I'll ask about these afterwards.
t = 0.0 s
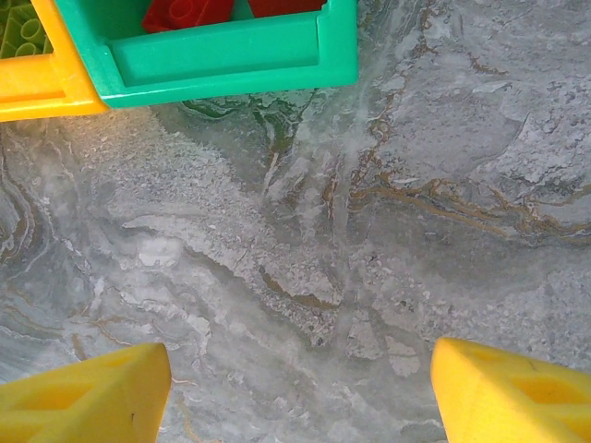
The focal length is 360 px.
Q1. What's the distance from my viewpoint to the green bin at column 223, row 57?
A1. about 15.3cm

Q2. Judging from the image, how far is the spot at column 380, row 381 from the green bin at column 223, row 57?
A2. about 15.1cm

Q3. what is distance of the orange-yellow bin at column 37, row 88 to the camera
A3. about 17.4cm

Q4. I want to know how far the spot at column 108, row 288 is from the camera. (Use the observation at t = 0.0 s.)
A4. about 18.4cm

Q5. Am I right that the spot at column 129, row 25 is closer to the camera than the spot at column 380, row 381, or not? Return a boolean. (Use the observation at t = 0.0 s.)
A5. false

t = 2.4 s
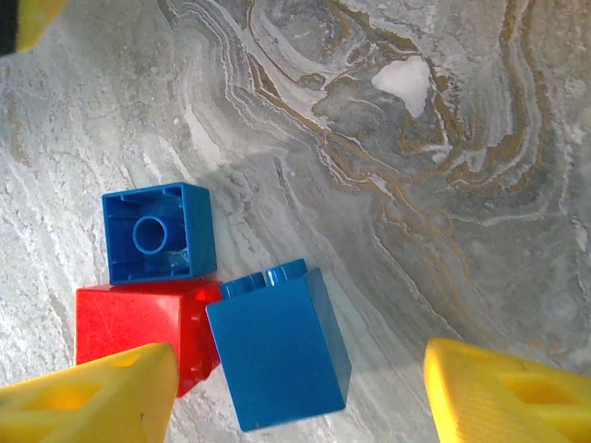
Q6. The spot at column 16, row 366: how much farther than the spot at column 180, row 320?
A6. about 4.6cm

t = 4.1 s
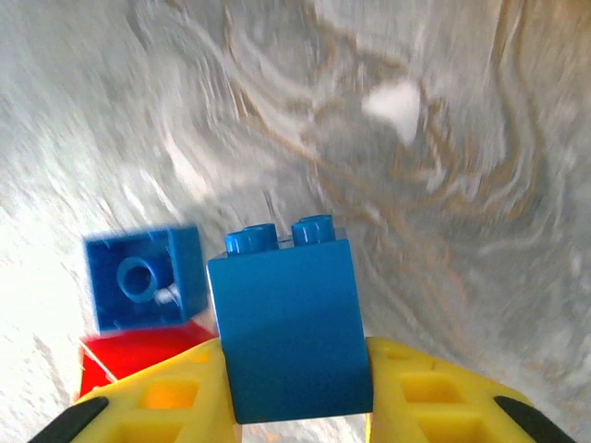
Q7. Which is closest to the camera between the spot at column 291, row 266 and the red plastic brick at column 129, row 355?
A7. the spot at column 291, row 266

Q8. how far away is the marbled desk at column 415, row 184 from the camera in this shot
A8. about 12.3cm

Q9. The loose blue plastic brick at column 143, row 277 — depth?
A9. about 12.1cm

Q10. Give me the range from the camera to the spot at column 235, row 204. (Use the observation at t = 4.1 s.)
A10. about 13.3cm

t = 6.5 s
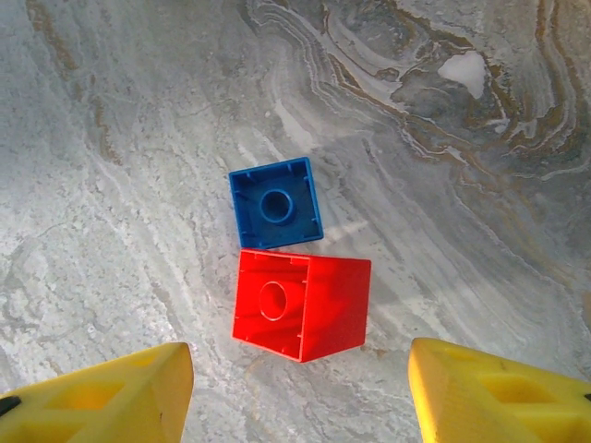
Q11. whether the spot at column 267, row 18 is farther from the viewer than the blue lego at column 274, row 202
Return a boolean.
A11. true

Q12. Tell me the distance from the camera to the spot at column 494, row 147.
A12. about 15.4cm

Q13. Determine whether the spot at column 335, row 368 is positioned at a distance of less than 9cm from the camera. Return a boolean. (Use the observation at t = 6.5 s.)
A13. false

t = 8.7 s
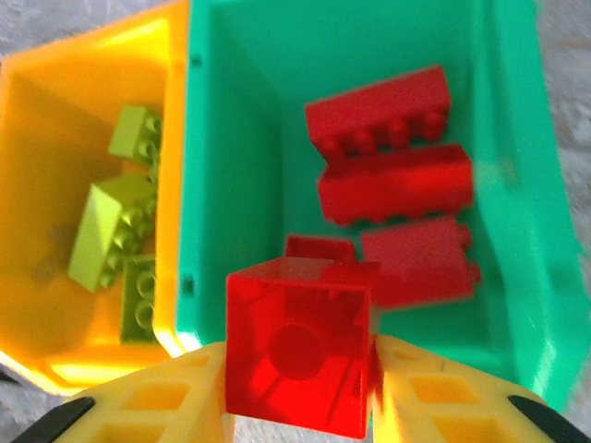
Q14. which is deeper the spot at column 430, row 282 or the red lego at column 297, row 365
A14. the spot at column 430, row 282

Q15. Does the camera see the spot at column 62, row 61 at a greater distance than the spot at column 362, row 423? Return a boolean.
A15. true

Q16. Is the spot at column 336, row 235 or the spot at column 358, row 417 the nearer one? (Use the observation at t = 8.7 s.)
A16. the spot at column 358, row 417

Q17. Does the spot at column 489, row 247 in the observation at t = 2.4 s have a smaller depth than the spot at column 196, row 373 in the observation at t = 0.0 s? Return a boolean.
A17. true

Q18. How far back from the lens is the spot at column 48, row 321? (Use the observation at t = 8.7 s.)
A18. about 19.5cm

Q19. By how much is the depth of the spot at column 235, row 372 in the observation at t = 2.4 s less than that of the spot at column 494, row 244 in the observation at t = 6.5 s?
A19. 4.7cm

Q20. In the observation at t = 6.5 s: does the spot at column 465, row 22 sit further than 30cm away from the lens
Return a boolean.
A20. false

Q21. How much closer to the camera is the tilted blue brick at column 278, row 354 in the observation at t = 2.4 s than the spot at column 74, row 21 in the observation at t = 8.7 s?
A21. 20.4cm

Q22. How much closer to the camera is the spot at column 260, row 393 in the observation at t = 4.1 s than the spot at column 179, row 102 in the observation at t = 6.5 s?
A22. 8.8cm

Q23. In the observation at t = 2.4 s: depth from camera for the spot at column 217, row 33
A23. about 14.3cm

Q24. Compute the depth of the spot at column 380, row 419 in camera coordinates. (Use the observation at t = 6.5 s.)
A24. about 14.9cm

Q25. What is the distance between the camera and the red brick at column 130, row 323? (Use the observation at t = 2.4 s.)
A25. about 11.2cm

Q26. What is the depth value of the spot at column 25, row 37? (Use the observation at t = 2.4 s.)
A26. about 10.6cm

